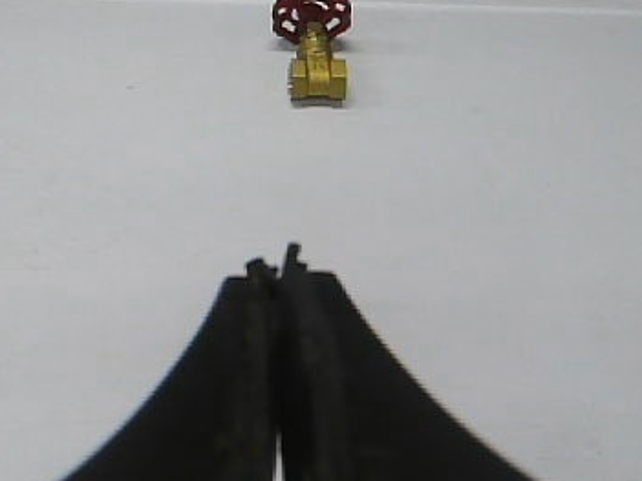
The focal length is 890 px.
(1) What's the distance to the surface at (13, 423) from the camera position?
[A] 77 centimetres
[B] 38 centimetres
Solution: B
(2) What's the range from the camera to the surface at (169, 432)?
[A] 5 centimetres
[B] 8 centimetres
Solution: B
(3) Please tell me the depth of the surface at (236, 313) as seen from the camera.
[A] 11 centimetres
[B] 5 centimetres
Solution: A
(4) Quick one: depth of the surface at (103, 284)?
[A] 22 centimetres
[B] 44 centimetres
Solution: B
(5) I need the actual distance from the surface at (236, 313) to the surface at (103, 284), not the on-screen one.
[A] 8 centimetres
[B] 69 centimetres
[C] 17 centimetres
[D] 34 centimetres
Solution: D
